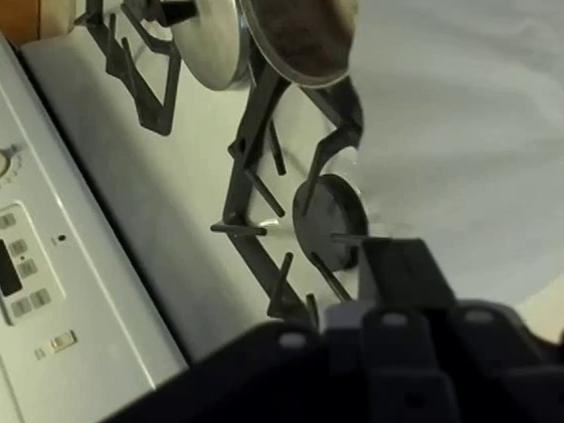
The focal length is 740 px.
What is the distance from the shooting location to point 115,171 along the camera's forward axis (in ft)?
2.766

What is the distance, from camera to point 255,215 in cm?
68.4

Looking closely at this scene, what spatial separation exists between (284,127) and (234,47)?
3.03 inches

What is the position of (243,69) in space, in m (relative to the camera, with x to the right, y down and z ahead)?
(-0.033, -0.120, 0.619)

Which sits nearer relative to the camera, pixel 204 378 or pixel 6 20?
pixel 204 378

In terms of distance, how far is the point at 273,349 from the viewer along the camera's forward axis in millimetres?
117

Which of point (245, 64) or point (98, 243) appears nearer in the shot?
point (245, 64)

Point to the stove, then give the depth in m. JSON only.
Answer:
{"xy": [119, 160], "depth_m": 0.856}

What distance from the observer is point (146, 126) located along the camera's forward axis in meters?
0.834

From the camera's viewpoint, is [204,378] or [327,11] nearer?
[204,378]

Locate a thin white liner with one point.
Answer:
(471,99)

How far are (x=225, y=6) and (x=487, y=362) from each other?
52.5 centimetres

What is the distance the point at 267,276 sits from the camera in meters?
0.662

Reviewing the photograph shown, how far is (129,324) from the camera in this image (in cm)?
64.8

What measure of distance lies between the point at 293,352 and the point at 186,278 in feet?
2.122

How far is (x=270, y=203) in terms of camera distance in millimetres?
642

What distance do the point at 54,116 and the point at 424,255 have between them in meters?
0.800

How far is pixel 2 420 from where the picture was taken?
0.593m

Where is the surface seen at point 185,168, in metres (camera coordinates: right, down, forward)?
(-0.105, -0.047, 0.798)
